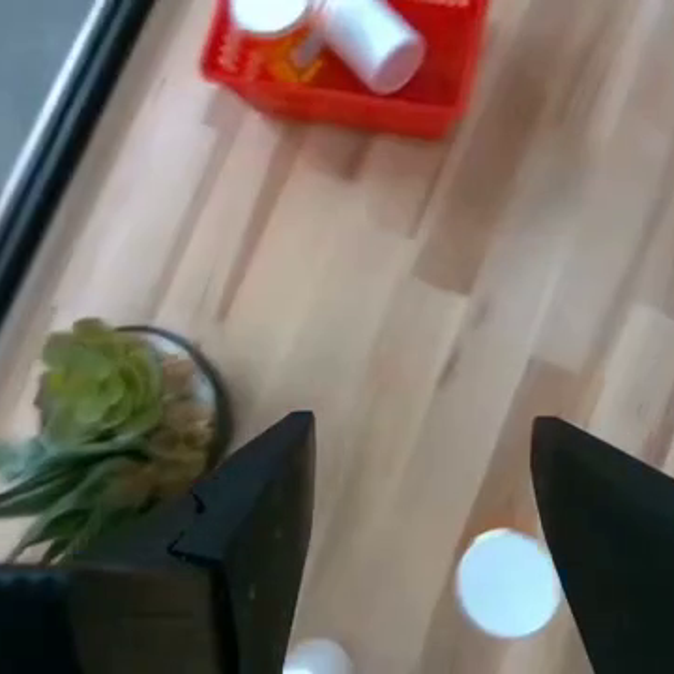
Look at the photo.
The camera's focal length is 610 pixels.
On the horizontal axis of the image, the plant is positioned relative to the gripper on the left.
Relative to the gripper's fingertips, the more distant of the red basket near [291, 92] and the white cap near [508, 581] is the red basket.
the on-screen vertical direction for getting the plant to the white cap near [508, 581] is down
